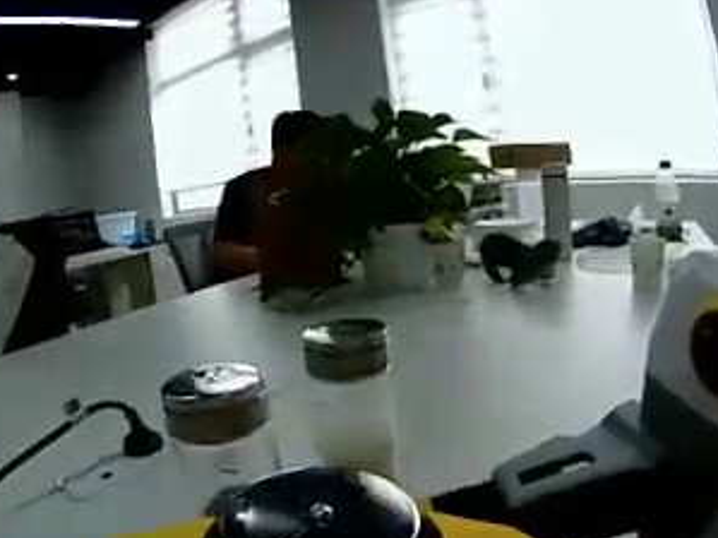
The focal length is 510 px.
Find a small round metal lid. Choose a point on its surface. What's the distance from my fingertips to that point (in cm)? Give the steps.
Where the fingertips would meet: pixel (317, 495), depth ≈ 12.4 cm
Small round metal lid: pixel (344, 349), depth ≈ 29.8 cm
Ahead = object depth − fingertip depth = 29.8 − 12.4 = 17.4 cm
Right of the fingertips ≈ 1.3 cm
Down from the fingertips ≈ -2.2 cm
Distance = √(ahead² + right² + down²) = √(17.4² + 1.3² + (-2.2)²) = 17.6 cm
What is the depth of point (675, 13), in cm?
161.9
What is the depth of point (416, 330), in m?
0.719
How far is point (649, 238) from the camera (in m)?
0.742
